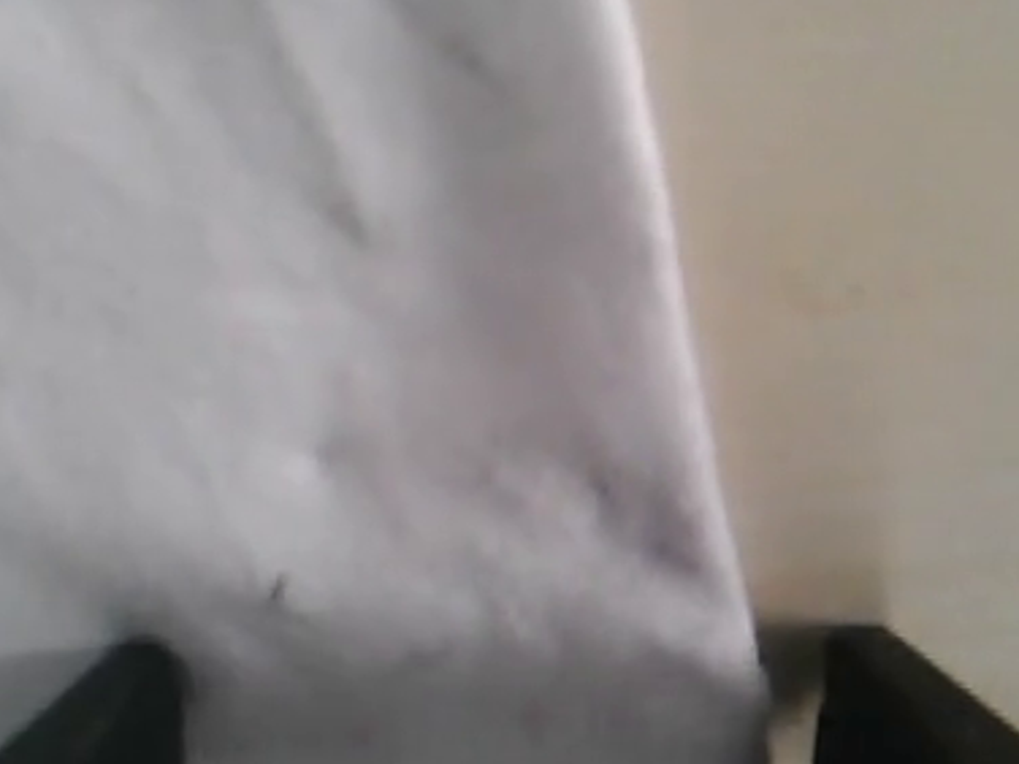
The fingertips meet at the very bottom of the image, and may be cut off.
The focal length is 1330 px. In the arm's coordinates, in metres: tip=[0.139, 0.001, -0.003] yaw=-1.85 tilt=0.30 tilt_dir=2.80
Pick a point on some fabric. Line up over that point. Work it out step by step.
Fabric: pixel (158, 239)
Going straight down, the gripper lands at: (515, 686)
Error right in the image ≈ -0.026 m
Error up in the image ≈ 0.048 m
Image right, in the arm's axes = (cos(yaw), sin(yaw)) = (cos(-1.85), sin(-1.85)) = (-0.276, -0.961)
Image up, in the arm's axes = (-sin(yaw), cos(yaw)) = (0.961, -0.276)
Move = error right × image right + error up × image up = -0.026 × (-0.276, -0.961) + 0.048 × (0.961, -0.276) = (0.053, 0.012) m
Goal = tip + move = (0.139, 0.001) + (0.053, 0.012) = (0.192, 0.013) m
Distance to move = √(0.053² + 0.012²) = 0.054 m
Lined up before moving (within 0.02 m)? 0.054 ≥ 0.02, so no
